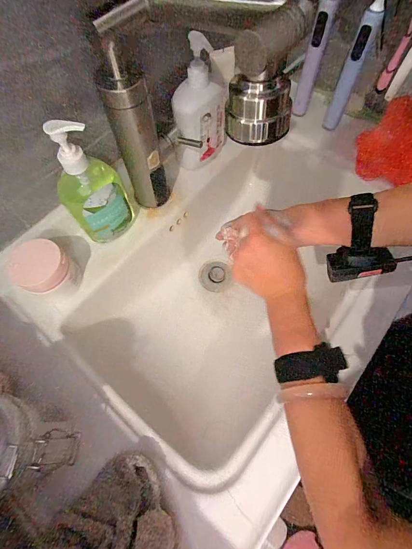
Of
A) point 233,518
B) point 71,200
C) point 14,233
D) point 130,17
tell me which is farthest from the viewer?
point 14,233

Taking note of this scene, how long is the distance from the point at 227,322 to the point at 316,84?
1.702ft

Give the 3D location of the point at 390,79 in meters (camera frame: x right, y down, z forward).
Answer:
(0.275, -0.291, 0.416)

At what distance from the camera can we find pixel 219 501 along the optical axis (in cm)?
30.7

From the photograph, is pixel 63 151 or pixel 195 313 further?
pixel 195 313

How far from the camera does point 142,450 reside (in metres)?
0.329

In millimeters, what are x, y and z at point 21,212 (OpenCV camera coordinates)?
(-269, -90, 406)

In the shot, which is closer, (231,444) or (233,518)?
(233,518)

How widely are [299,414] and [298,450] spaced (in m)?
0.031

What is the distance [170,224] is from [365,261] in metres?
0.310

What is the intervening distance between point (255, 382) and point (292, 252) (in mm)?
251

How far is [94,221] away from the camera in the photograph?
1.295 feet

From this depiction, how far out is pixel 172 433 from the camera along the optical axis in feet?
1.204

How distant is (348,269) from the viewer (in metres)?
0.338

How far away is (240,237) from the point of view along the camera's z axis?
0.335m

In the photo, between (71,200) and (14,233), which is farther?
(14,233)

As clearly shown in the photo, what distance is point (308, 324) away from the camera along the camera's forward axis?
0.281 meters

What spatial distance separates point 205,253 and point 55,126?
34.9cm

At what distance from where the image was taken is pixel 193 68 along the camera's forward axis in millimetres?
385

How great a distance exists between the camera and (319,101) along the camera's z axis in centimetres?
60.2

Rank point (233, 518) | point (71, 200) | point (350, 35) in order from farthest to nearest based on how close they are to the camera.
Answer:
point (350, 35) > point (71, 200) > point (233, 518)

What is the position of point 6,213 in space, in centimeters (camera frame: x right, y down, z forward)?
(-28.3, -8.7, 39.6)

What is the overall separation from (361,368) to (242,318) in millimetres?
230
